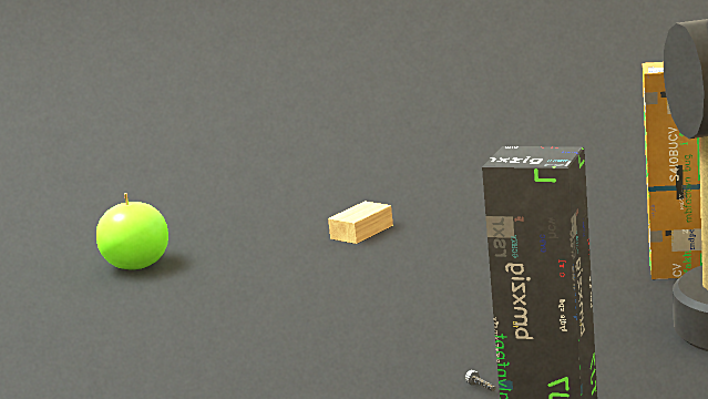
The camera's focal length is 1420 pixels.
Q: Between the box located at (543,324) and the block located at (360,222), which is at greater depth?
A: the block
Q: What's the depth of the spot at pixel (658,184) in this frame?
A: around 106.7cm
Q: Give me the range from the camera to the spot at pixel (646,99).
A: around 104.8cm
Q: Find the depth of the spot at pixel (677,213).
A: around 107.2cm
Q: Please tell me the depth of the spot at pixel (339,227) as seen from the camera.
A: around 124.9cm
